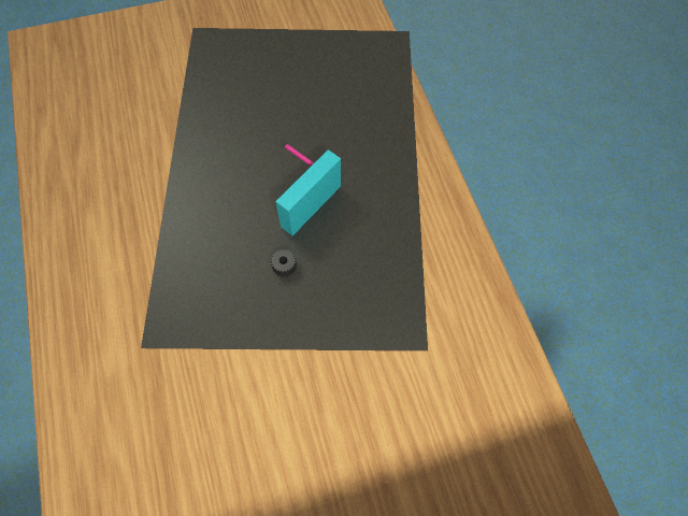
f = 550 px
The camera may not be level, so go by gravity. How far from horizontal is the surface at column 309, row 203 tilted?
about 90°

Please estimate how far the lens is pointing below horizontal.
about 66°

